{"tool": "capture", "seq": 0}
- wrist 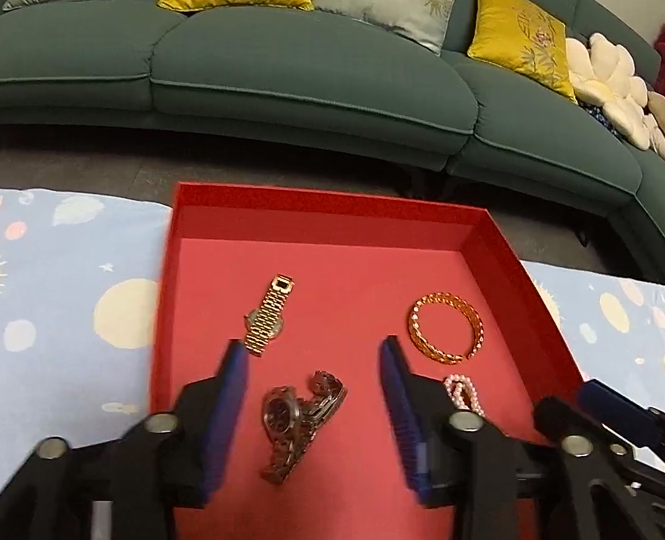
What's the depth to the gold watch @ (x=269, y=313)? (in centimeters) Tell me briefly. Close to 22.8 centimetres.
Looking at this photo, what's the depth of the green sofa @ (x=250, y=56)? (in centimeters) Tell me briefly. Roughly 64.6 centimetres.
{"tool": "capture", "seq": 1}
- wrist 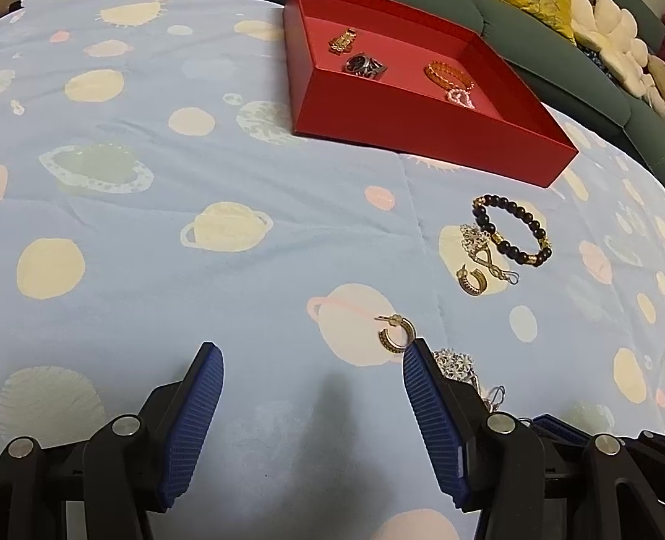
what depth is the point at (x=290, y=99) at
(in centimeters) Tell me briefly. Close to 25.7 centimetres.
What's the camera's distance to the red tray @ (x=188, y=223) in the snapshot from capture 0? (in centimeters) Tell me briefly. The camera is 24.5 centimetres from the red tray @ (x=188, y=223) in the snapshot from capture 0.
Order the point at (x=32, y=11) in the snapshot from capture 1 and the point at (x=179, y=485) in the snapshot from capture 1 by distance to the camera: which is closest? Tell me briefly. It looks like the point at (x=179, y=485) in the snapshot from capture 1 is nearer.
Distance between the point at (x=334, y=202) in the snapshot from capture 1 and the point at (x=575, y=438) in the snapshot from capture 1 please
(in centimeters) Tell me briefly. ~17.7 centimetres
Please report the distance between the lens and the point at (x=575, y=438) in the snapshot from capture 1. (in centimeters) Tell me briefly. Roughly 13.9 centimetres from the viewpoint.
